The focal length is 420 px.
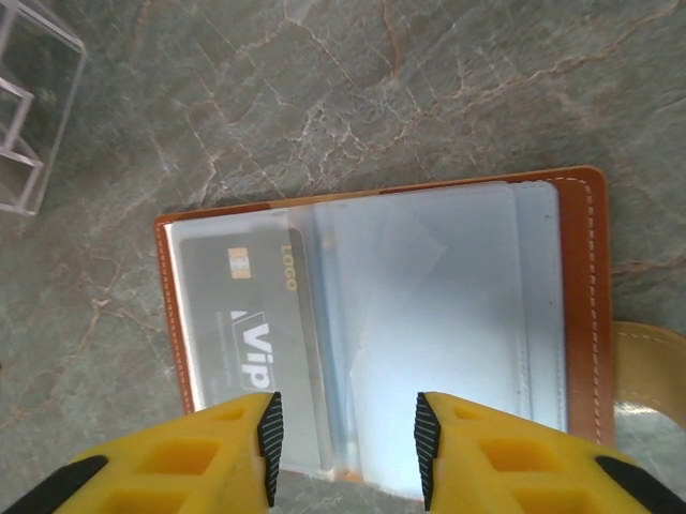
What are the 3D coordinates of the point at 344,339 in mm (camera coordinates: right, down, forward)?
(-1, 28, 135)

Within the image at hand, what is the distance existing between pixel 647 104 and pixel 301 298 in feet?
0.354

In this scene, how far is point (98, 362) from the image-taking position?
0.703 ft

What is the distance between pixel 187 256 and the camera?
0.159 m

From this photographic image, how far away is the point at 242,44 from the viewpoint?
14.5cm

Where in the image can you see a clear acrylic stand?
(27,119)

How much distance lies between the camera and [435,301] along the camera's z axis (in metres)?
0.120

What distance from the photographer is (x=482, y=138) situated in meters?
0.116

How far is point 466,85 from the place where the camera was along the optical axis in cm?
11.6

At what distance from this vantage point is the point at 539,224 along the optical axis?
106 millimetres

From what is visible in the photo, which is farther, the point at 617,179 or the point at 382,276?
the point at 382,276

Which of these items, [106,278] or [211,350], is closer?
[211,350]

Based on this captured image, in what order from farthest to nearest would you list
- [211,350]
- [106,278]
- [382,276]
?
[106,278] > [211,350] > [382,276]

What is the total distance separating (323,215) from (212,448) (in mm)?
78

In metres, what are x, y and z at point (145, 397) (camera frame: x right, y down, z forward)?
(-0.098, 0.070, 0.202)

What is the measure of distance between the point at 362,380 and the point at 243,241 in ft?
0.202

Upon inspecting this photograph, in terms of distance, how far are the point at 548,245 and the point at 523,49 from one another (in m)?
0.052

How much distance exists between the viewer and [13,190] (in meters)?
0.205
